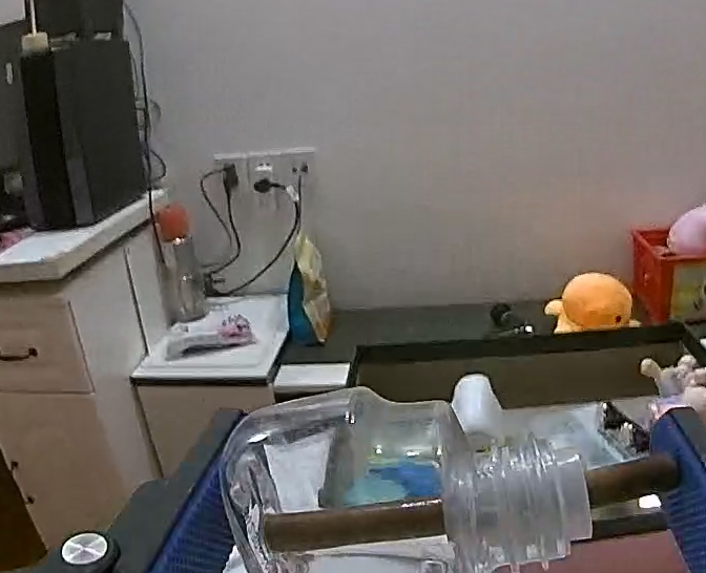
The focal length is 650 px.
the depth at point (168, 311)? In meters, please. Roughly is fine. Somewhere near 1.44 meters.
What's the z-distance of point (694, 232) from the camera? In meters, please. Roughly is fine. Roughly 1.22 meters.
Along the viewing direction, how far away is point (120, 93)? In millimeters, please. The camera is 1300 millimeters from point (120, 93).
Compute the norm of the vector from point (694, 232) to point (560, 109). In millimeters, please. The distance is about 403 millimeters.
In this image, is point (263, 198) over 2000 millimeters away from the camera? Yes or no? no
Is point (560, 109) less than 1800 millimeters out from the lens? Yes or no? yes
